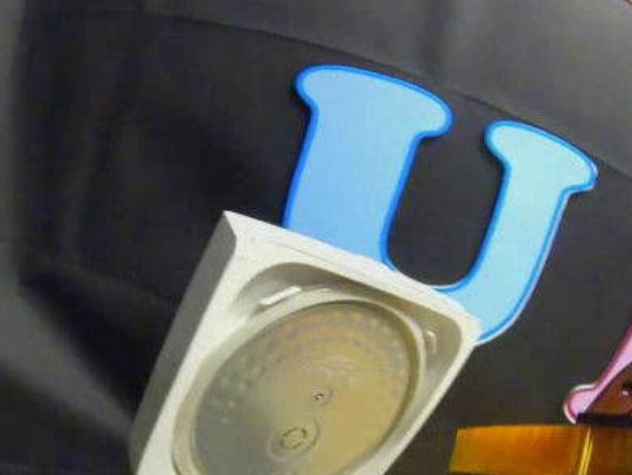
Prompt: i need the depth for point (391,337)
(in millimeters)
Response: 366 millimeters

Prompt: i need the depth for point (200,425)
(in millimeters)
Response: 305 millimeters

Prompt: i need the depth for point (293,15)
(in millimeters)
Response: 570 millimeters

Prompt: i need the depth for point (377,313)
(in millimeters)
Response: 347 millimeters

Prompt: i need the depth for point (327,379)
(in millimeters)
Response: 350 millimeters

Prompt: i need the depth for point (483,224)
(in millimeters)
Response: 561 millimeters

